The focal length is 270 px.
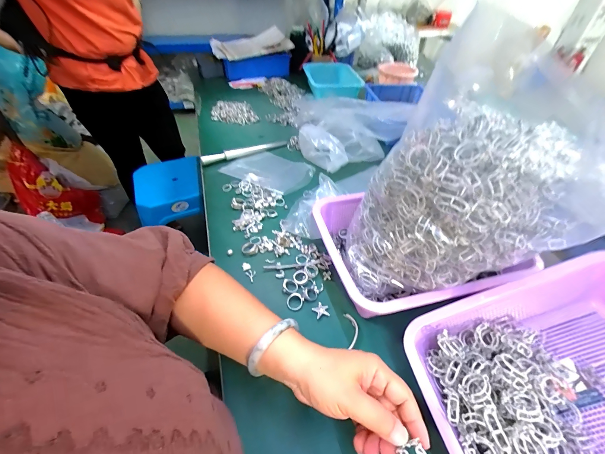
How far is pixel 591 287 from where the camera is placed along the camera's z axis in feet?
1.054

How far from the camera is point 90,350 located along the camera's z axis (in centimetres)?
17.3

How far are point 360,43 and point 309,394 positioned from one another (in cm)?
139.2

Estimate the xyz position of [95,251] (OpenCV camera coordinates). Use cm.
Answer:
(-16.5, 2.0, 21.8)

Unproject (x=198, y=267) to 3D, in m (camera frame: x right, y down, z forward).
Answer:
(-0.119, 0.047, 0.311)

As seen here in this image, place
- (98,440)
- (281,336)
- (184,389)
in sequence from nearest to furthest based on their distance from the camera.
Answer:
1. (98,440)
2. (184,389)
3. (281,336)

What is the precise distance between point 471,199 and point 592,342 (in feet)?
0.791

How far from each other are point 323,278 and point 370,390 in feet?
0.680

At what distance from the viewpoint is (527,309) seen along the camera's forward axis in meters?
0.338

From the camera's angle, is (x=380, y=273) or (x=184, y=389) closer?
(x=184, y=389)

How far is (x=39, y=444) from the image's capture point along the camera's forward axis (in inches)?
5.29

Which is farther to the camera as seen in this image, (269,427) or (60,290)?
(269,427)

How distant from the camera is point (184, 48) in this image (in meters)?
1.916

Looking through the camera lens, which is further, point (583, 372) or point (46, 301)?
point (583, 372)

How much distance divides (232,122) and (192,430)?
0.788 metres

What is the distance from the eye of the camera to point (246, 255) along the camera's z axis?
469mm

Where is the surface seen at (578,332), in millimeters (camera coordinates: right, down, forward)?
(329, 126, 324)

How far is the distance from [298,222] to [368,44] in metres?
1.218

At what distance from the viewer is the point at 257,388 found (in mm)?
330

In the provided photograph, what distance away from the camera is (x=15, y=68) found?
3.302 feet

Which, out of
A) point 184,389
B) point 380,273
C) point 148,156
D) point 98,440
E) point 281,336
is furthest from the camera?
point 148,156

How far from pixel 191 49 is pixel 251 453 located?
7.757 feet

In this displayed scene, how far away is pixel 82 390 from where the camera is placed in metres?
0.157
